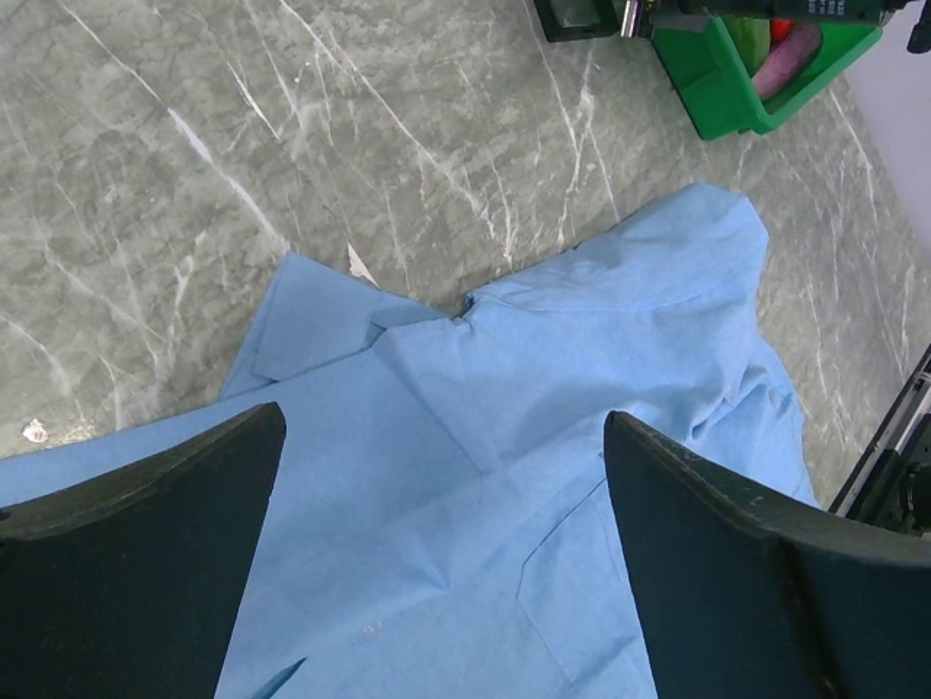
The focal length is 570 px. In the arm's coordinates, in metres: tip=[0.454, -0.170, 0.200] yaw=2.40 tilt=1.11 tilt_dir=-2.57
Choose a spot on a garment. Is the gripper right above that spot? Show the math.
Garment: at (441, 559)
Where the gripper would land: (303, 432)
Error right in the picture ≈ 0.069 m
Error up in the picture ≈ -0.065 m
Picture right, in the arm's axes = (cos(yaw), sin(yaw)) = (cos(2.40), sin(2.40)) = (-0.737, 0.675)
Picture up, in the arm's axes = (-sin(yaw), cos(yaw)) = (-0.675, -0.737)
Move = error right × picture right + error up × picture up = 0.069 × (-0.737, 0.675) + (-0.065) × (-0.675, -0.737) = (-0.007, 0.094) m
New position = tip + move = (0.454, -0.170) + (-0.007, 0.094) = (0.447, -0.076) m
Length of the move = √((-0.007)² + 0.094²) = 0.094 m
Lined up (within 0.02 m)? 0.094 ≥ 0.02, so no
